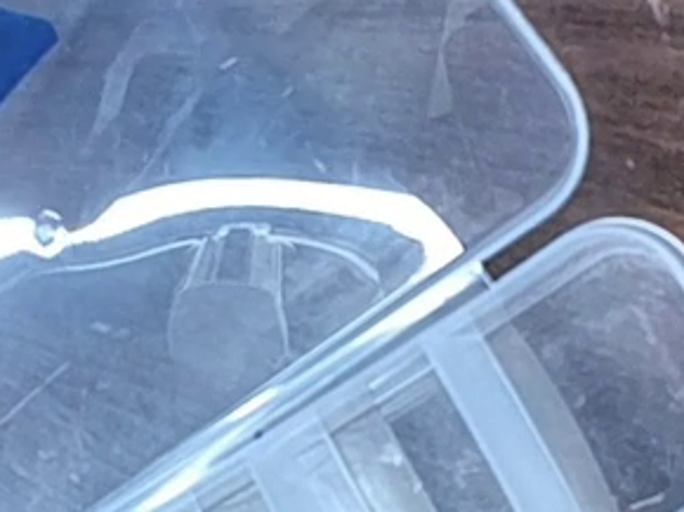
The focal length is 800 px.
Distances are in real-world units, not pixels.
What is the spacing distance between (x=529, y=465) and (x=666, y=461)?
1.7cm

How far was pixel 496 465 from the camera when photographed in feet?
0.308

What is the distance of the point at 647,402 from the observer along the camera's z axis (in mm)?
87

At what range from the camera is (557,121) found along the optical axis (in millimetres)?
94

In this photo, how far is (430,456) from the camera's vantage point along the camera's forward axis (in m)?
0.098

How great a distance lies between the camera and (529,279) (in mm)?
94

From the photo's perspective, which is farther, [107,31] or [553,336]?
[107,31]

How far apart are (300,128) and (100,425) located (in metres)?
0.057

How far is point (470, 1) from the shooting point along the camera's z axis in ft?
0.329

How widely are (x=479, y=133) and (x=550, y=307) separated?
0.023 metres

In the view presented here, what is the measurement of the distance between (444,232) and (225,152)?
36mm

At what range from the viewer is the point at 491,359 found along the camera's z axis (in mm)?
96

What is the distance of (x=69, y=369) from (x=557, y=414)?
80 millimetres

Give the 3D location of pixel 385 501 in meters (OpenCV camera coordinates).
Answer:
(0.006, 0.031, 0.100)

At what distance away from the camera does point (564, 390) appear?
3.59 inches

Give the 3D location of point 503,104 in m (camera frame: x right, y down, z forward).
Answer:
(0.020, -0.019, 0.097)

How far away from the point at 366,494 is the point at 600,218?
0.046 meters

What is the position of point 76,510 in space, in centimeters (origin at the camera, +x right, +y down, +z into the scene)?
(-4.4, 4.2, 12.4)

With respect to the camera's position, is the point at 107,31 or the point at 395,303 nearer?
the point at 395,303

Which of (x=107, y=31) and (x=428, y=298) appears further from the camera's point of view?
(x=107, y=31)

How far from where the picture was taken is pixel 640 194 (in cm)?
8.9
